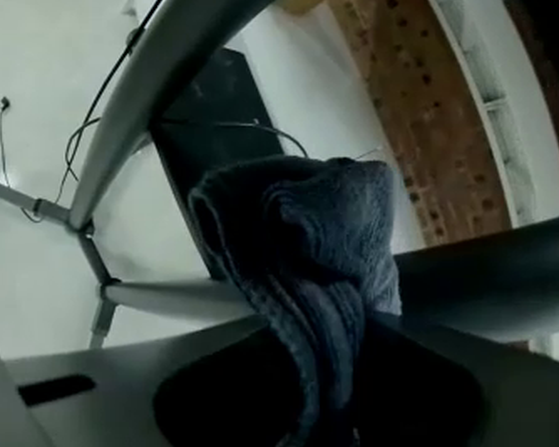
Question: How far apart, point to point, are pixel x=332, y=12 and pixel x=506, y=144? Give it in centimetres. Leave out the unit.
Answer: 90.0

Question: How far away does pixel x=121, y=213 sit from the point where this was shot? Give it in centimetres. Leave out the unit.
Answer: 77.9

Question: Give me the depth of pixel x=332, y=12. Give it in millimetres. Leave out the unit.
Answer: 857

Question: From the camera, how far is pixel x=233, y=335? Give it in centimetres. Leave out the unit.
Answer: 8.0

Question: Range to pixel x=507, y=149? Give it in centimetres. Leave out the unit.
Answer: 61.7

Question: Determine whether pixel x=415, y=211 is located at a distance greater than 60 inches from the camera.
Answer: No.

